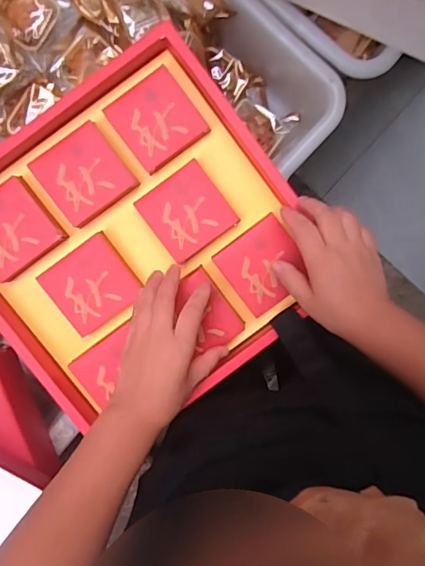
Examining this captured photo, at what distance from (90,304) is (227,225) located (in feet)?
0.577

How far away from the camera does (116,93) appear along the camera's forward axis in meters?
0.513

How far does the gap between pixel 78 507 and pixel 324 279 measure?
0.927 ft

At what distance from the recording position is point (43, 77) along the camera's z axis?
0.647m

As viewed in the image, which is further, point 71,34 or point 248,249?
point 71,34

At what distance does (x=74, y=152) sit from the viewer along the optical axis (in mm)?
507

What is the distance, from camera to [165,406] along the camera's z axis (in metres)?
0.432

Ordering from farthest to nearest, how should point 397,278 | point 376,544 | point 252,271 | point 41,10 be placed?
1. point 397,278
2. point 41,10
3. point 252,271
4. point 376,544

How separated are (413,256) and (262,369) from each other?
94.2cm

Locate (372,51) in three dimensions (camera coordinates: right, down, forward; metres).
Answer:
(0.204, -0.296, 0.569)

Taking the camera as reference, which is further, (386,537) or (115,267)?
(115,267)

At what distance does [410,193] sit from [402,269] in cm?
21.2

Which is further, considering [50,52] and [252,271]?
[50,52]

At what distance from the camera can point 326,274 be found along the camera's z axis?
17.02 inches

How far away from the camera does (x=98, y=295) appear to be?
52.5 centimetres

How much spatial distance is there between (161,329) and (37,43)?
0.473 meters

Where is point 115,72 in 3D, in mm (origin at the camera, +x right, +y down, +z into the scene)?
(-106, -232, 505)

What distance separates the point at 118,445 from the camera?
1.344ft

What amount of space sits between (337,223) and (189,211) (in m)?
0.165

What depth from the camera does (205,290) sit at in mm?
478

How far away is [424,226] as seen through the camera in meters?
1.225

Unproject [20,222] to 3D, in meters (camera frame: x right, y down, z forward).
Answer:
(-0.207, -0.067, 0.514)

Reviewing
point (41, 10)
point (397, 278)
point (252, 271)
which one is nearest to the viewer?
point (252, 271)
